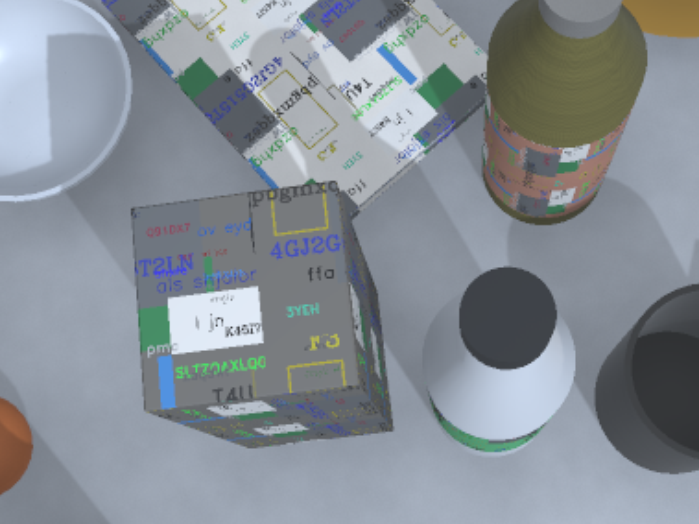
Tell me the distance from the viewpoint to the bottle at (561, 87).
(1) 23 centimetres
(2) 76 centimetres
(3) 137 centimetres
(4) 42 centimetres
4
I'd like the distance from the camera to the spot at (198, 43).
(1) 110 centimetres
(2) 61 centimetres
2
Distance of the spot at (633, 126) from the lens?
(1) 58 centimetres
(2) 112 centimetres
1
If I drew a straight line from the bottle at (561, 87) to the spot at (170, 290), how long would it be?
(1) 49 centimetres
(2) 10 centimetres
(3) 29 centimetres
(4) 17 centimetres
4
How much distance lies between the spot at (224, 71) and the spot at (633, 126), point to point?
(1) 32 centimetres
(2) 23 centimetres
2
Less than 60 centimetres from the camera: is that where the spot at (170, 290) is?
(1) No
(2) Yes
2
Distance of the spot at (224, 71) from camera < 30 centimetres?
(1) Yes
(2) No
2
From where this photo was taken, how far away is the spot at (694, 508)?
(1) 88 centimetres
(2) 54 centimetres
2
